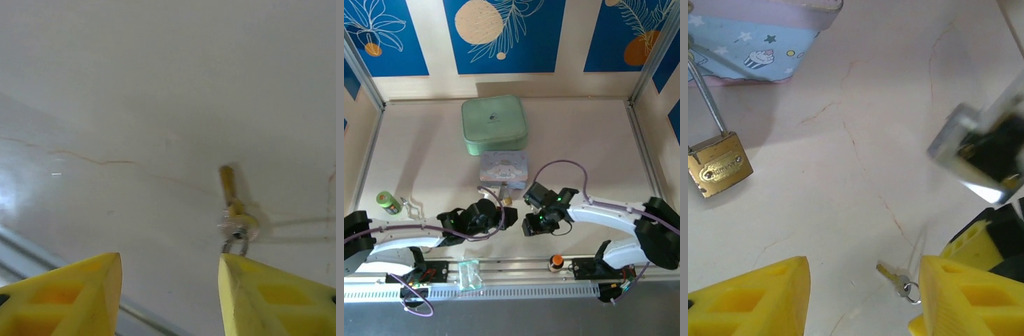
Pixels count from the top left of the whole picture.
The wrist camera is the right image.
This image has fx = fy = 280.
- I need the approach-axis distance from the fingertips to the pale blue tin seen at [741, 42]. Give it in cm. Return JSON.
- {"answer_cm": 8.8}
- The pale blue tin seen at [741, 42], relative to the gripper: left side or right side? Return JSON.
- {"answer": "left"}
